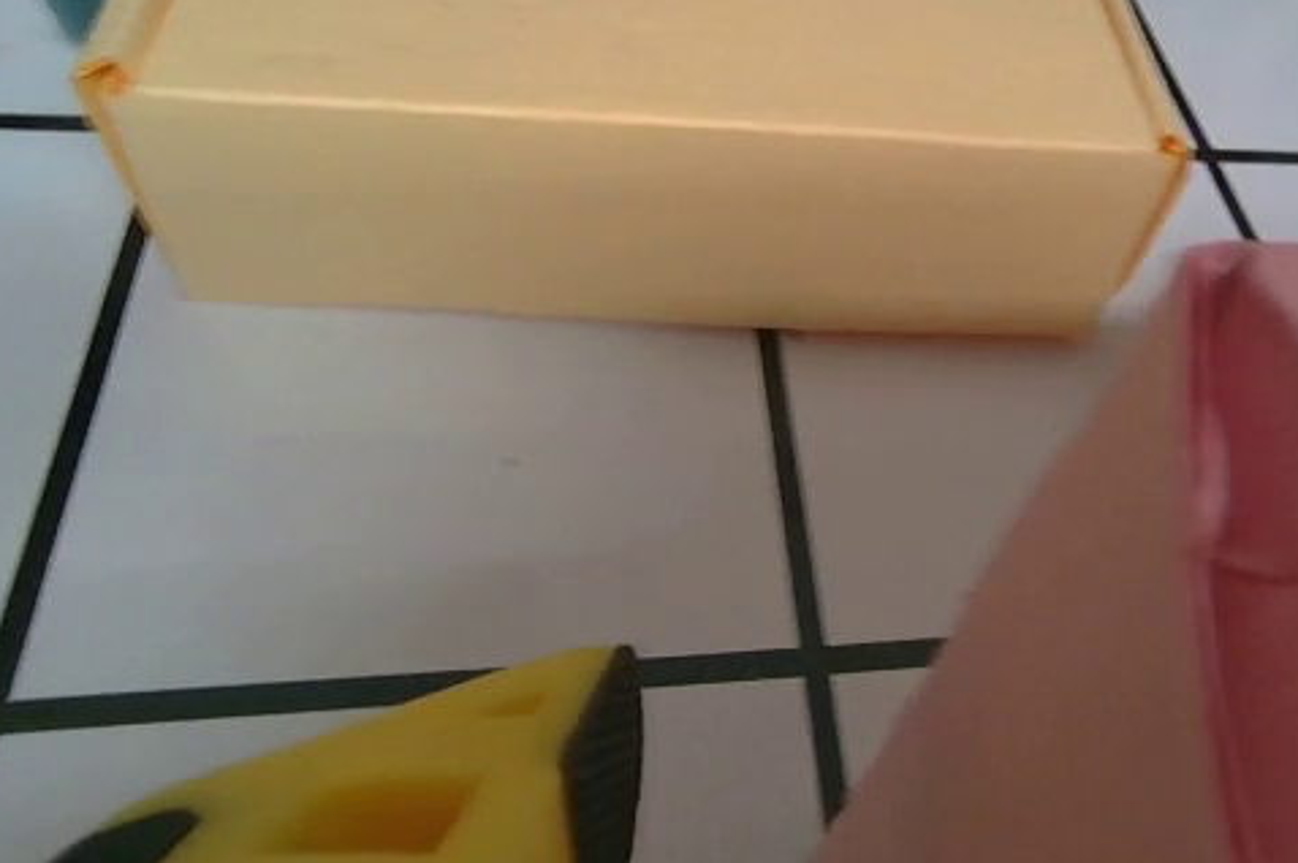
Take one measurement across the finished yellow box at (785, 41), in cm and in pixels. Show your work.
Real size ≈ 14.8 cm
Endpoints: (111, 2), (1149, 63)
Apparent size = sqrt((1149 - 111)^2 + (63 - 2)^2) = 1040 px
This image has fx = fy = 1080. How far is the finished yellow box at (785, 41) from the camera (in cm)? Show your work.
Depth = focal length * real size / apparent size = 1080 * 14.8 / 1040 = 15.4 cm
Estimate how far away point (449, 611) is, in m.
0.141
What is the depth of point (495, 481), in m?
0.154
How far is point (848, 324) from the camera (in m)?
0.178
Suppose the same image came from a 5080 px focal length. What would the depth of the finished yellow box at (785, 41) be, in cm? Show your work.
Depth = focal length * real size / apparent size = 5080 * 14.8 / 1040 = 72.3 cm
